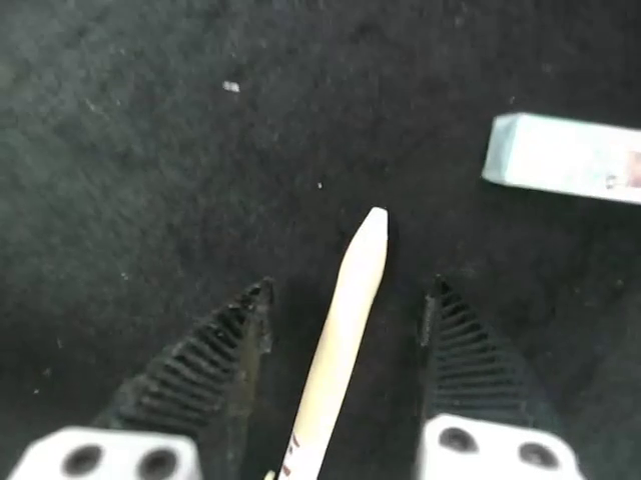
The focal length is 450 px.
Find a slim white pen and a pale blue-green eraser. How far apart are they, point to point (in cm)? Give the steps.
Slim white pen: at (366, 245), depth ≈ 12.7 cm
Pale blue-green eraser: at (561, 159), depth ≈ 11.5 cm
Offset in the image plane ≈ 5.3 cm
Depth offset = 12.7 - 11.5 = 1.2 cm
Total distance = √(offset in the image plane² + depth offset²) = √(5.3² + 1.2²) = 5.4 cm
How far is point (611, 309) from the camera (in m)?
0.134
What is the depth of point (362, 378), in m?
0.141
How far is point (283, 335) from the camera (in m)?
0.140
